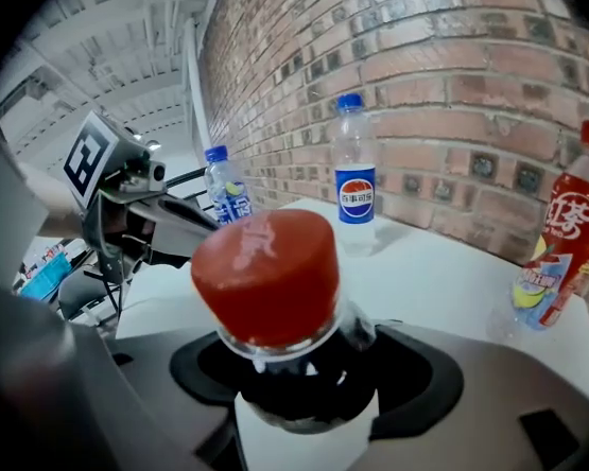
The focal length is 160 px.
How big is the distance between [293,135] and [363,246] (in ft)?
1.570

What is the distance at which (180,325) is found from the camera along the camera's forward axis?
20.2 cm

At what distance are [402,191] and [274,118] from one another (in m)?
0.560

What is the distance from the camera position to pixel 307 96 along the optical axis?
0.384 m

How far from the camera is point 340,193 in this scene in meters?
0.213

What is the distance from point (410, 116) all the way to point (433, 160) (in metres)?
0.095

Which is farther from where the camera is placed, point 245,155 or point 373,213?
point 245,155

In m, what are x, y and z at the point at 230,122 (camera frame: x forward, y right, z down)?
(0.995, -0.475, -0.813)

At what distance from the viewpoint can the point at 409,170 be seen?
0.261 m

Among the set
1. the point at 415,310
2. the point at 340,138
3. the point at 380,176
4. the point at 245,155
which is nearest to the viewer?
the point at 415,310

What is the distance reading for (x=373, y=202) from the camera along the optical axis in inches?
8.21

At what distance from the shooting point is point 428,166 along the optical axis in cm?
22.5

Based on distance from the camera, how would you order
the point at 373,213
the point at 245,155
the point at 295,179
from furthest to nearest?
the point at 245,155 → the point at 295,179 → the point at 373,213

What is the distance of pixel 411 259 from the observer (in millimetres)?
223

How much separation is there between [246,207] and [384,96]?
1.161 ft

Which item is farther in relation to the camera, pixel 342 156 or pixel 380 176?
pixel 380 176

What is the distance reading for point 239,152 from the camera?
1070 mm

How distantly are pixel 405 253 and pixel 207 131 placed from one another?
1.705 meters

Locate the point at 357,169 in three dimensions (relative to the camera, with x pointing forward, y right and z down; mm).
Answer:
(184, 78, -84)

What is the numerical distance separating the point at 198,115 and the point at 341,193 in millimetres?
1670

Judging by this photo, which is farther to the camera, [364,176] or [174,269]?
[174,269]

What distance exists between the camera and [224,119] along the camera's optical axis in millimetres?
1095

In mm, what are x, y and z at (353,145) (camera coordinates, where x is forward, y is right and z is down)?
(174, 71, -112)
